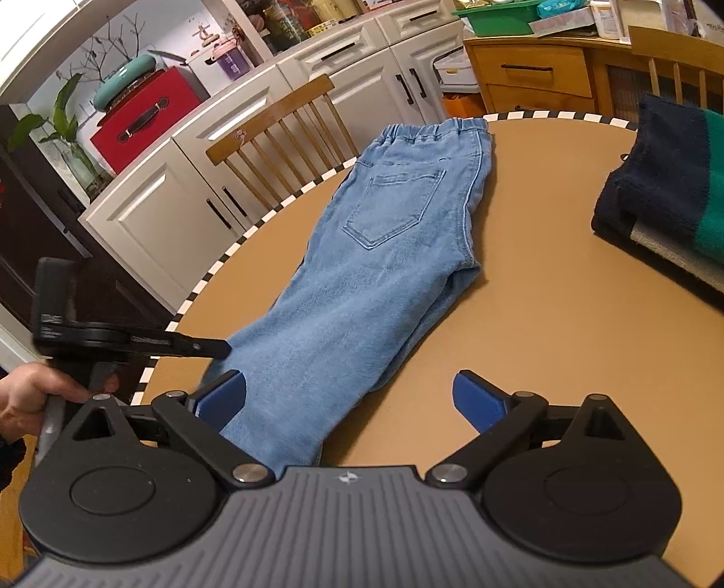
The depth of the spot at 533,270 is 9 inches.
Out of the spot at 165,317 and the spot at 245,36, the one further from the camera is the spot at 165,317.
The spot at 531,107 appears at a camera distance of 29 inches.
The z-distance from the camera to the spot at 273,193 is 42 inches.
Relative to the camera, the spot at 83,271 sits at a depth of 53 inches.
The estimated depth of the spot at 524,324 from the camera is 8 inches.
